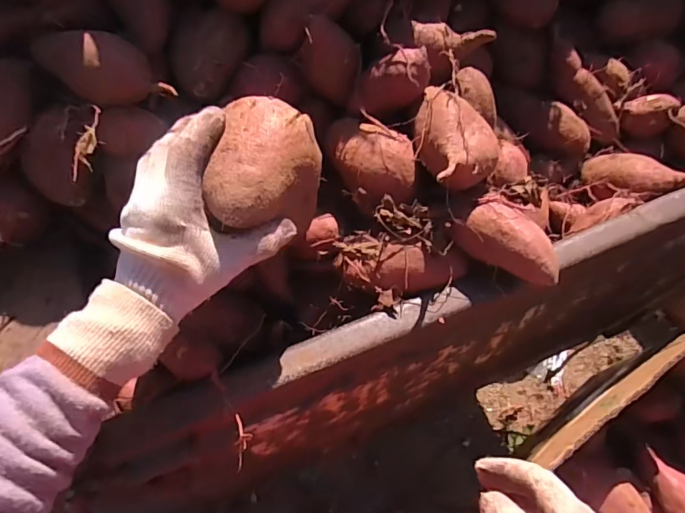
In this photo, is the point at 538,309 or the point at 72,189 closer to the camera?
the point at 72,189

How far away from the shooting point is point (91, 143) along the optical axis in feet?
1.165

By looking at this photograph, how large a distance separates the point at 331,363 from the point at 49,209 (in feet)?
1.013

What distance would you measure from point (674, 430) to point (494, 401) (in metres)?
0.729

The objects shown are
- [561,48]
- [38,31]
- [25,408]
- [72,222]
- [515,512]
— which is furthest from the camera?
[561,48]

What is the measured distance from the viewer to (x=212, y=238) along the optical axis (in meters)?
0.319

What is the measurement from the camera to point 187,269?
1.009 feet

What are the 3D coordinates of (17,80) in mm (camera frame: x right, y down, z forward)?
(-289, -157, 405)

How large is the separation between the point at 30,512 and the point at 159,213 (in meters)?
0.189

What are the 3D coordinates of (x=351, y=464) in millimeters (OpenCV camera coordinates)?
(23, 533, 1165)

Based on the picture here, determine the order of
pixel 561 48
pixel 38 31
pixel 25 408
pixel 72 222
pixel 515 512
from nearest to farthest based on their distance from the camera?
pixel 25 408 → pixel 515 512 → pixel 38 31 → pixel 72 222 → pixel 561 48

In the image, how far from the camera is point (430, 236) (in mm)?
406

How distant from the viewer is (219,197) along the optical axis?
0.308 metres

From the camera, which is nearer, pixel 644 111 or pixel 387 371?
pixel 387 371

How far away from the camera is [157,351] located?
1.022 ft

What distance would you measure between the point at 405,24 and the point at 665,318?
1.276m

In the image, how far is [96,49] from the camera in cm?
37.4

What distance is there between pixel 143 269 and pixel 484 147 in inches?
11.39

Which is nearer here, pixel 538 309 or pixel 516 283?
pixel 516 283

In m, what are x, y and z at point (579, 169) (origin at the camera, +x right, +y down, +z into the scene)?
(0.300, -0.110, 0.576)

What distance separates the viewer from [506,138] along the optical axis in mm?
522

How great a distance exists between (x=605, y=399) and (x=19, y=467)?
0.521 m

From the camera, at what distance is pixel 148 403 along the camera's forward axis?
395 millimetres
